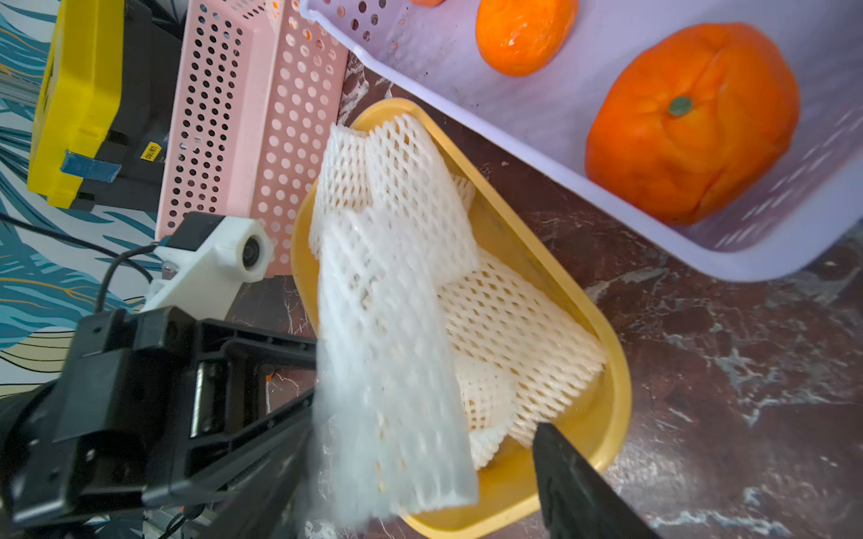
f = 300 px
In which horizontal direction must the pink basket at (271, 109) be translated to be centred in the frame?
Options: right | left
right
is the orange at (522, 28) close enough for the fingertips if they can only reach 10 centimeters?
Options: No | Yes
No
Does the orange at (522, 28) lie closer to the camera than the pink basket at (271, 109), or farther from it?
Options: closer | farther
closer
